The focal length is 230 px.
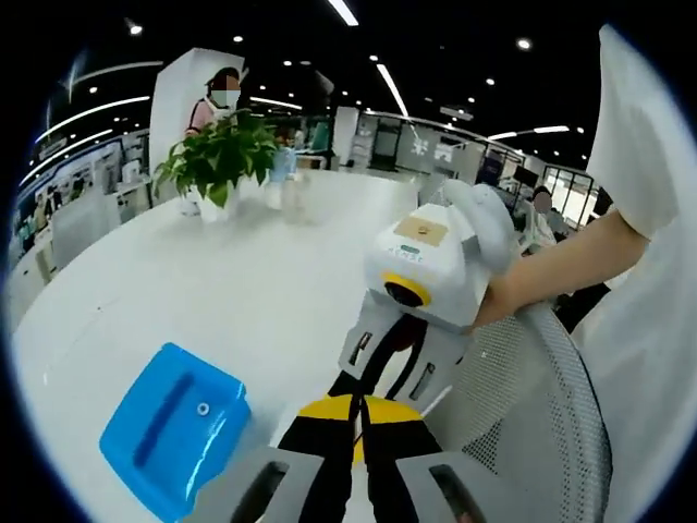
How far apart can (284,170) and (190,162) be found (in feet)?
0.988

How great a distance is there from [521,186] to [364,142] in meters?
3.722

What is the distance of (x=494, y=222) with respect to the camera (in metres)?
0.093

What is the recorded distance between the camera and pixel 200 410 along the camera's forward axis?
0.179 metres

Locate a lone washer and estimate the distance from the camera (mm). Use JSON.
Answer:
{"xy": [204, 410], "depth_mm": 181}

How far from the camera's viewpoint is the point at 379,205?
2.891ft

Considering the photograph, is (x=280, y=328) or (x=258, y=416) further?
(x=280, y=328)

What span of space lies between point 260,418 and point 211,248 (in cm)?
42.3

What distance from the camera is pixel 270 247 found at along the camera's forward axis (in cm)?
49.2

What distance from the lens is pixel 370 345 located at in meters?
0.160

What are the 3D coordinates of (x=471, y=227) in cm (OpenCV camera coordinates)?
(5.3, -2.8, 10.0)

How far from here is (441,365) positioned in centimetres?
13.6

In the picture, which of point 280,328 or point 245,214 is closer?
point 280,328

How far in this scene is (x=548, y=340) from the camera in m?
0.163

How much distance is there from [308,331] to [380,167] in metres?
5.710

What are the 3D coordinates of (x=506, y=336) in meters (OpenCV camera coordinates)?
(0.162, 0.058, 0.214)

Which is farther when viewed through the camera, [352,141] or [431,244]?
[352,141]

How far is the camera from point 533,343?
18.1cm
